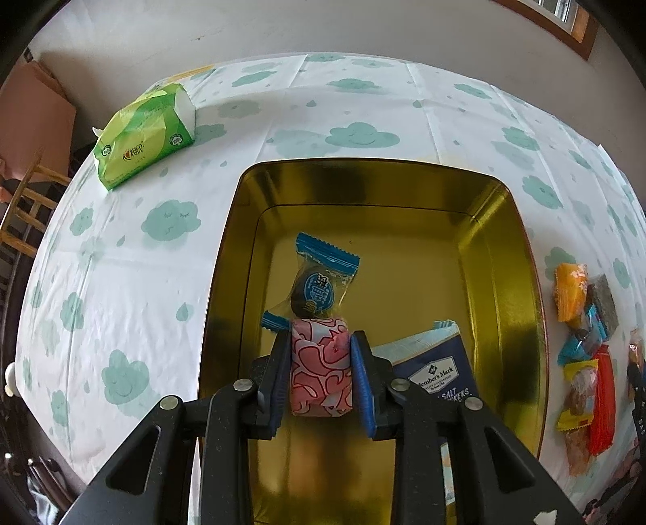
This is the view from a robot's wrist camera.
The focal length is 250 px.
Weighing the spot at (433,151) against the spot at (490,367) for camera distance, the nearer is the spot at (490,367).
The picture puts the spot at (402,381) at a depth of 81 millimeters.
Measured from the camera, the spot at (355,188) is 158 millimeters away.
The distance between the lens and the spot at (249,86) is 271 millimeters.
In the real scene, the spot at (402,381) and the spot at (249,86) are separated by 386 millimeters, point to point.
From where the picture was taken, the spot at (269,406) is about 72 millimeters away.
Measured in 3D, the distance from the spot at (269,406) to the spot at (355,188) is 138 millimeters.
